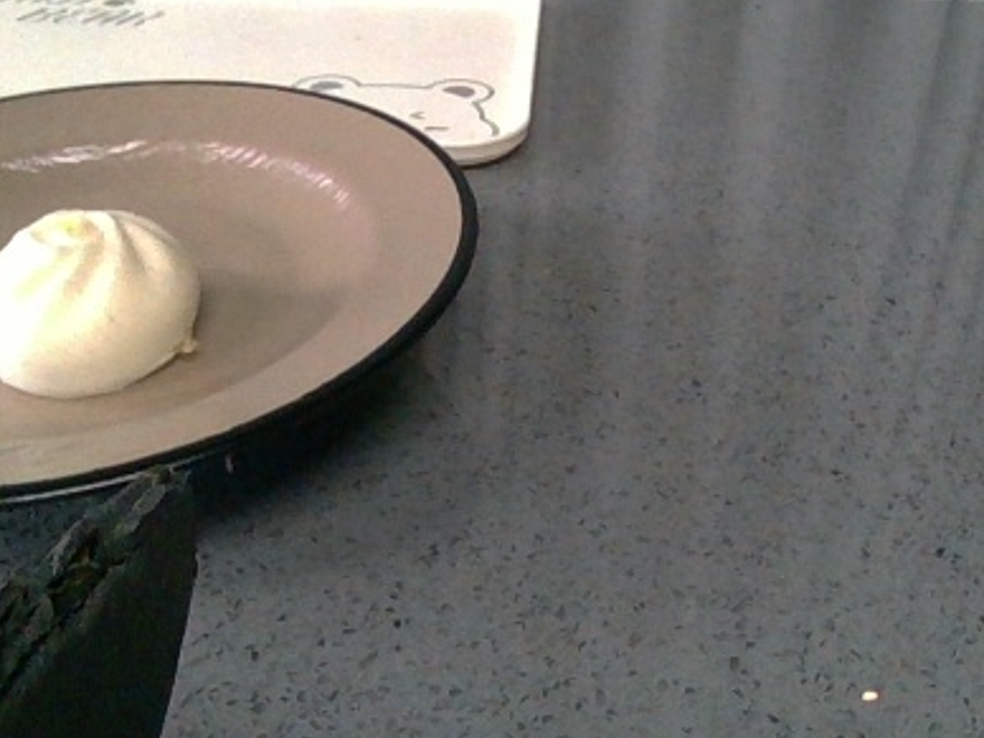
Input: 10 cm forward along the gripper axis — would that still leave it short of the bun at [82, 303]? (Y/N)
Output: Y
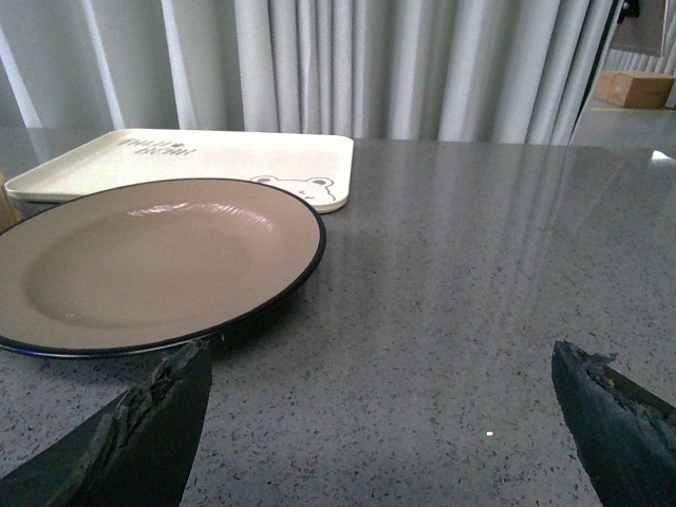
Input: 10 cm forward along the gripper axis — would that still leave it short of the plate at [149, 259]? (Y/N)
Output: Y
